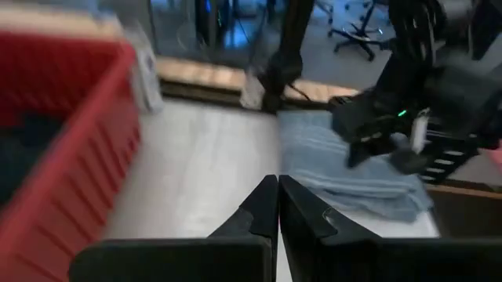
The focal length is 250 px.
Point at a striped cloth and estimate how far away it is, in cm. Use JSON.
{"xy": [369, 187], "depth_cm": 51.4}
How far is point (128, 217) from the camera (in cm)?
45.0
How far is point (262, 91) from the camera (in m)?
0.685
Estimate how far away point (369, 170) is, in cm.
54.9
